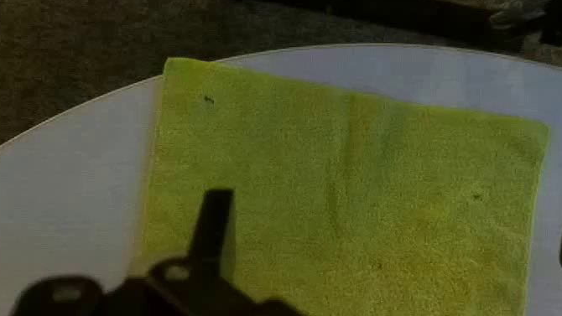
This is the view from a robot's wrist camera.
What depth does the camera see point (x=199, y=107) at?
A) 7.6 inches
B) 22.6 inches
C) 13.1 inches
B
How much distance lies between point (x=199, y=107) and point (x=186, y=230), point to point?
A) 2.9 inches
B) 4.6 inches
B
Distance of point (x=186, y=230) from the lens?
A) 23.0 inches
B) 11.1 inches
A
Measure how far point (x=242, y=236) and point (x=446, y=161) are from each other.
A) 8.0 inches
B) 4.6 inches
A
